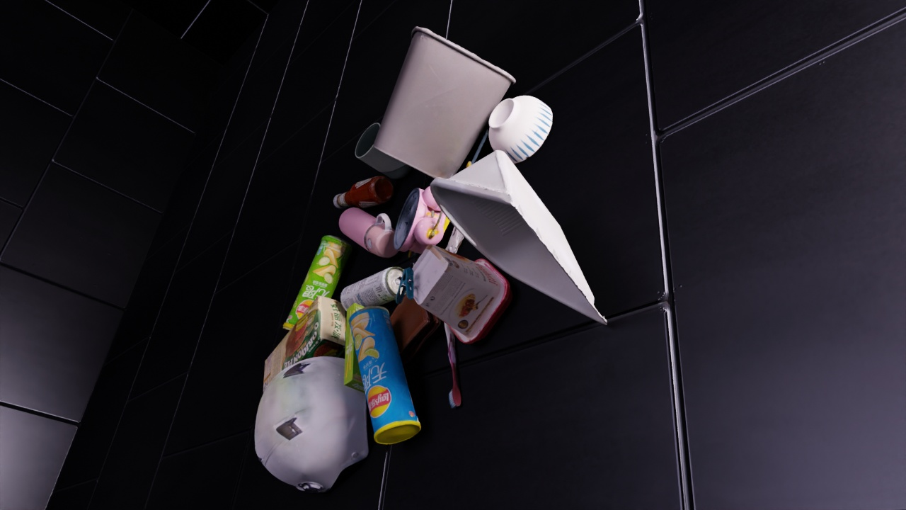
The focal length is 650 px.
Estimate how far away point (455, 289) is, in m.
0.91
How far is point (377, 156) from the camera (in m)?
1.33
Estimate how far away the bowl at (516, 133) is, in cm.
109.5
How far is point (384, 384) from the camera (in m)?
0.99
